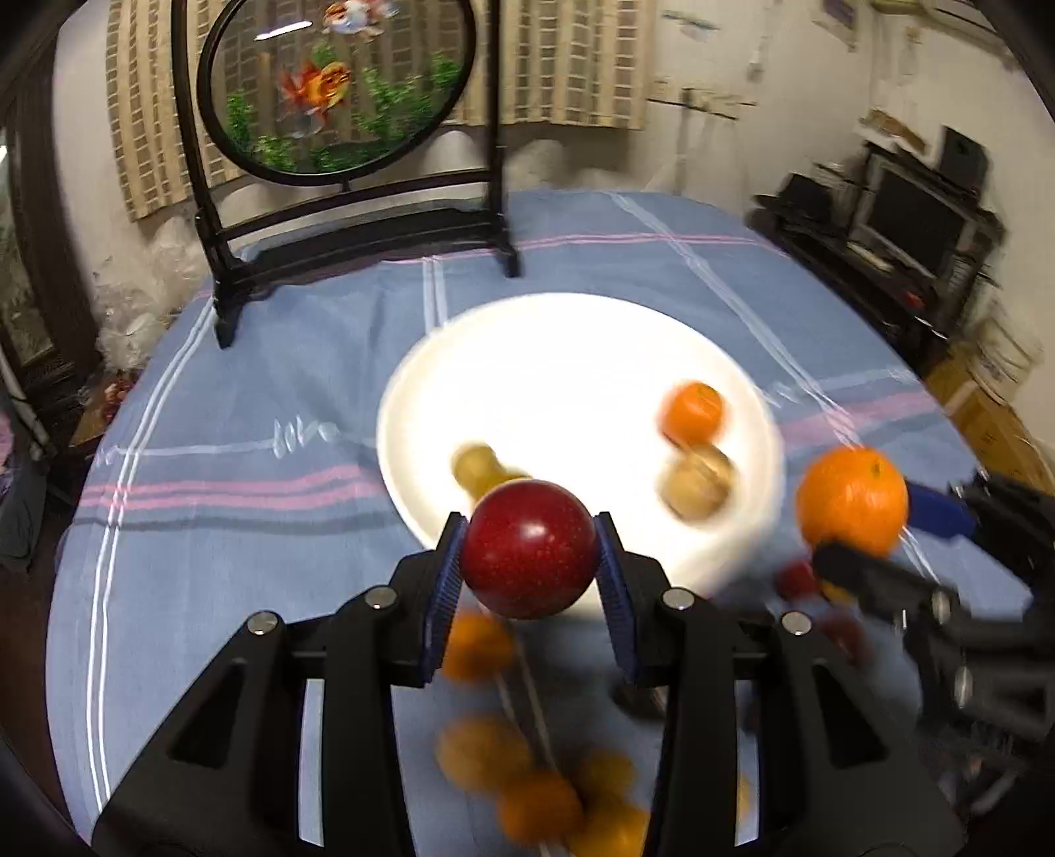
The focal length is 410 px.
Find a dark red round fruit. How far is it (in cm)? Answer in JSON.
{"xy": [529, 548], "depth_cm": 9.3}
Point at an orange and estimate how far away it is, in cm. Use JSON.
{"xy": [690, 420], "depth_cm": 23.9}
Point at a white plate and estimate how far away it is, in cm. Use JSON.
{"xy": [562, 382], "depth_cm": 29.9}
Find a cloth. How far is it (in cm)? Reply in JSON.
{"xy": [236, 495], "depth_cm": 22.5}
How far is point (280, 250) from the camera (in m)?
0.38
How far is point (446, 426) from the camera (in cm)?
26.5
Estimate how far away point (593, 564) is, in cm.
9.9
